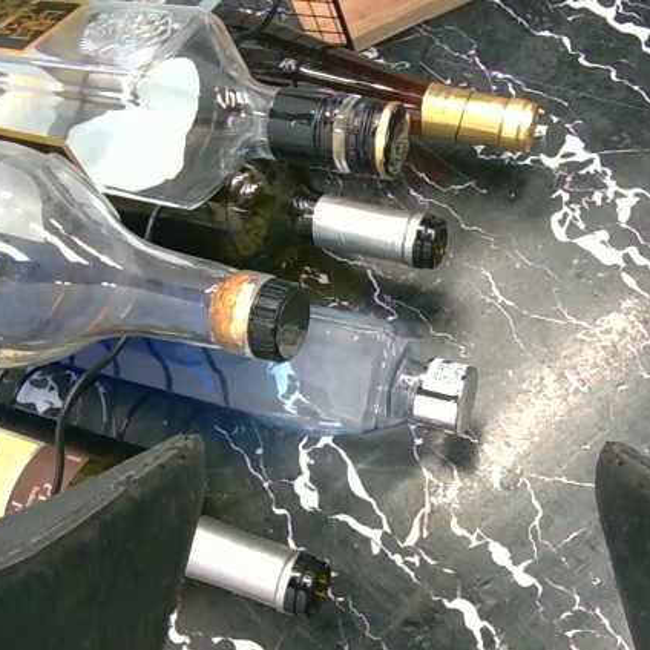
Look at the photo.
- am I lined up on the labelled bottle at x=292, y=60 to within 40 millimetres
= no
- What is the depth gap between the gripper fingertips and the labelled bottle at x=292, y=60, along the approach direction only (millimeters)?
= 308
